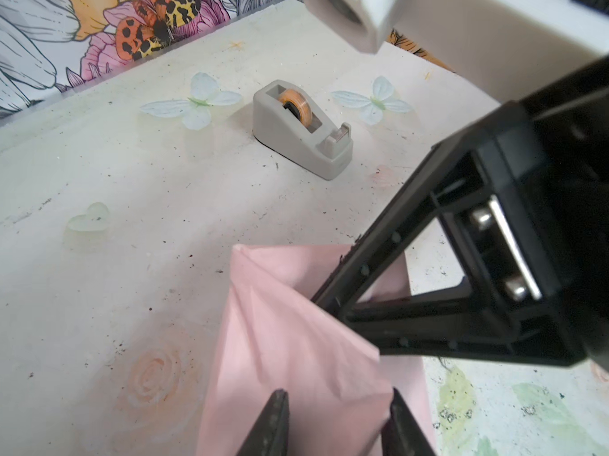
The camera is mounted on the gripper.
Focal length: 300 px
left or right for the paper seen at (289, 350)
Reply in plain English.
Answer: Left, that's it.
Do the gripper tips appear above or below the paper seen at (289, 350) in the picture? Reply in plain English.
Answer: In the picture, the gripper tips are below the paper seen at (289, 350).
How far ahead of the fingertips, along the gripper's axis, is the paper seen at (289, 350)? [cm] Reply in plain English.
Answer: About 1.7 cm along the axis.
